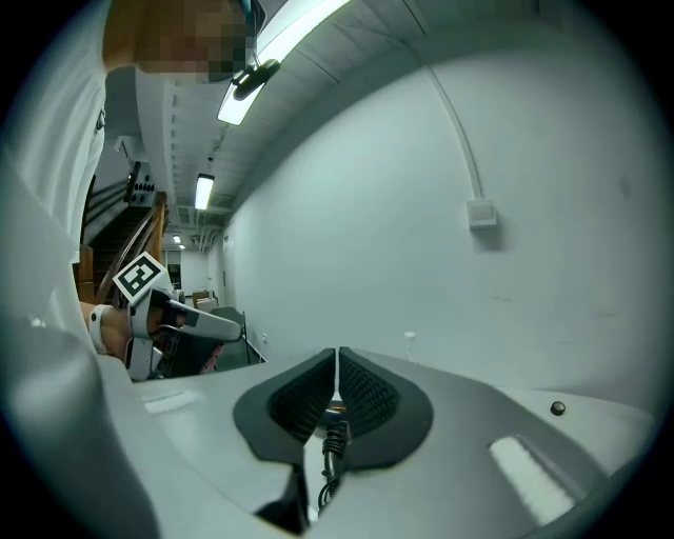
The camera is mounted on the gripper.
**please estimate depth for point (244, 306)**
About 2.04 m.

**From where this photo was taken, how far away is point (228, 275)?**
About 2.84 m.

**What's the depth of point (453, 266) in this frame?**
About 0.47 m.

**Please report the distance between the lens and point (268, 252).**
About 1.46 m.

**Estimate the camera's range to point (314, 340).**
About 0.98 m.

**Checking: how far is point (392, 275) from my camera right now?**
About 0.63 m.

**So how far away from us is point (269, 353) in this picture?**
About 1.52 m.

